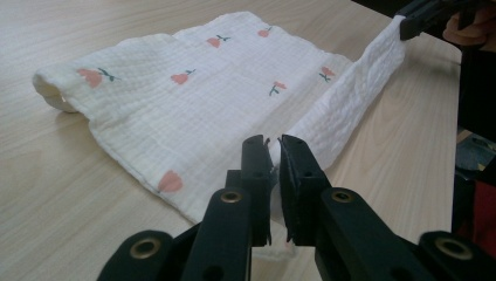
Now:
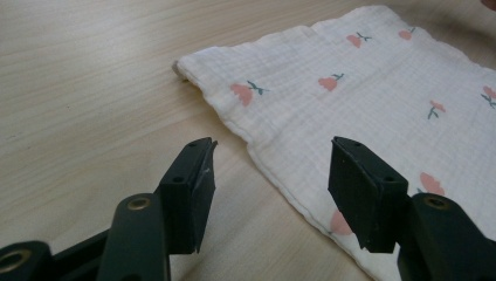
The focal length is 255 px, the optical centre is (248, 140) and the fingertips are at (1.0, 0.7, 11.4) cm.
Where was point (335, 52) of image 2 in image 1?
[193, 53]
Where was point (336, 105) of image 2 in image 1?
[185, 95]
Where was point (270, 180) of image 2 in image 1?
[110, 155]
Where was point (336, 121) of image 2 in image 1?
[183, 107]
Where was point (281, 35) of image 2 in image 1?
[140, 40]
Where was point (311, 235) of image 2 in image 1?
[145, 198]
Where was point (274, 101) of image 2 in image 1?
[125, 90]
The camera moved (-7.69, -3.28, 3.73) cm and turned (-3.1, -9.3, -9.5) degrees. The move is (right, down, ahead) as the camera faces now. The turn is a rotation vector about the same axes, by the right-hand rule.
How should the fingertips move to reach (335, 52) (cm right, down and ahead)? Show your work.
Match in image 1: (193, 53)
Lens distortion: small
Without the rotation = (193, 53) rotated by (3.1, 9.3, 9.5) degrees = (251, 34)
Disparity in x = 251 − 335 = -84 px
Pixels from centre = 251 − 248 = 3 px
Depth = (focal length × move right − pixels from centre × move ahead) / disparity = (255 × (-7.69) − 3 × 3.73) / (-84) = (-1960.95 − 11.19) / (-84) = -1972.14 / (-84) = 23.5 cm
Right of the camera = (x − centre x) × depth / focal length = (335 − 248) × 23.5 / 255 = 8.0 cm
Down from the camera = (y − centre y) × depth / focal length = (52 − 140) × 23.5 / 255 = -8.1 cm
Offset = (right, down, depth) − fingertips = (8.0, -8.1, 23.5) − (1.0, 0.7, 11.4) = (7.0, -8.8, 12.1) cm
Between the fingers? no
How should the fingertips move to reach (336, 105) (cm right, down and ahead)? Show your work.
Match in image 1: (185, 95)
Lens distortion: small
Without the rotation = (185, 95) rotated by (3.1, 9.3, 9.5) degrees = (236, 76)
Disparity in x = 236 − 336 = -100 px
Pixels from centre = 236 − 248 = -12 px
Depth = (focal length × move right − pixels from centre × move ahead) / disparity = (255 × (-7.69) − (-12) × 3.73) / (-100) = (-1960.95 − (-44.76)) / (-100) = -1916.19 / (-100) = 19.2 cm
Right of the camera = (x − centre x) × depth / focal length = (336 − 248) × 19.2 / 255 = 6.6 cm
Down from the camera = (y − centre y) × depth / focal length = (105 − 140) × 19.2 / 255 = -2.6 cm
Offset = (right, down, depth) − fingertips = (6.6, -2.6, 19.2) − (1.0, 0.7, 11.4) = (5.6, -3.3, 7.8) cm
Between the fingers? no
